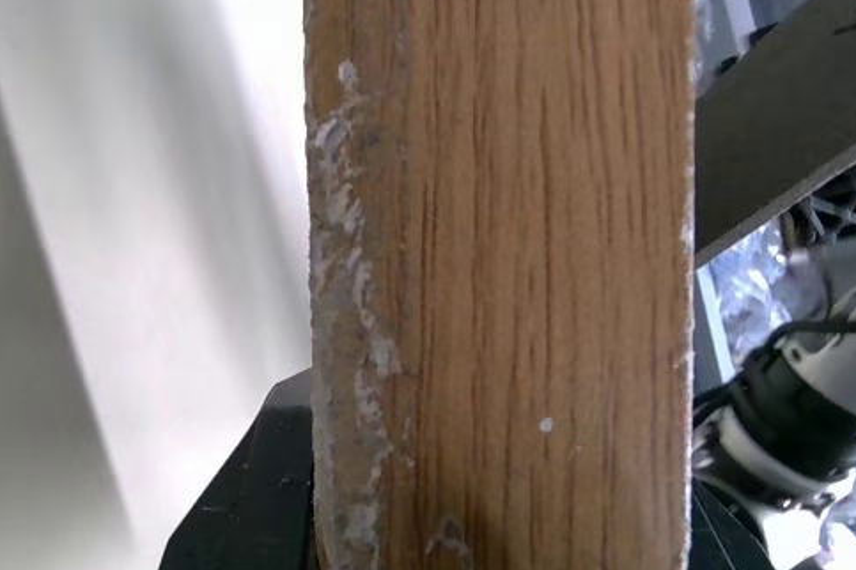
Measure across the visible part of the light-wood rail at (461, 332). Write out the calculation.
True span ≈ 3.1 cm
Endpoints: (312, 332), (690, 332)
Span in the image = 690 - 312 = 378 px
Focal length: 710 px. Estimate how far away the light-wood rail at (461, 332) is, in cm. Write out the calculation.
Distance = focal length · true span / span in the image = 710 · 3.1 / 378 = 5.8 cm
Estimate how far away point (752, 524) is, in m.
0.323
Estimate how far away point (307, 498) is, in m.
0.069
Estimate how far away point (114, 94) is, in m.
0.181
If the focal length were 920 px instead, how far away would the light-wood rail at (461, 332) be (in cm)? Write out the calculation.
Distance = focal length · true span / span in the image = 920 · 3.1 / 378 = 7.5 cm
